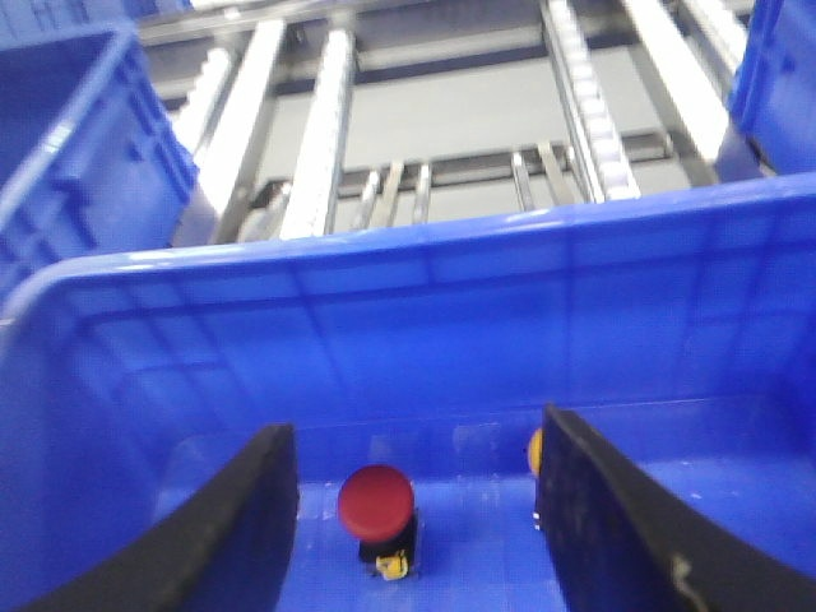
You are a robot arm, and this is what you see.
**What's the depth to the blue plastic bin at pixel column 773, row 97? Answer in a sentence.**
Along the camera's viewing axis, the blue plastic bin at pixel column 773, row 97 is 49.5 cm out.

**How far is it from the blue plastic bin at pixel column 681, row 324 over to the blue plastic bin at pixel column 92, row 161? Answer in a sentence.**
The direct distance between the blue plastic bin at pixel column 681, row 324 and the blue plastic bin at pixel column 92, row 161 works out to 41.3 cm.

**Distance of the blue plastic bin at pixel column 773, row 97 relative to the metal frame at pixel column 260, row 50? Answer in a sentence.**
The real-world distance between the metal frame at pixel column 260, row 50 and the blue plastic bin at pixel column 773, row 97 is approximately 60.5 cm.

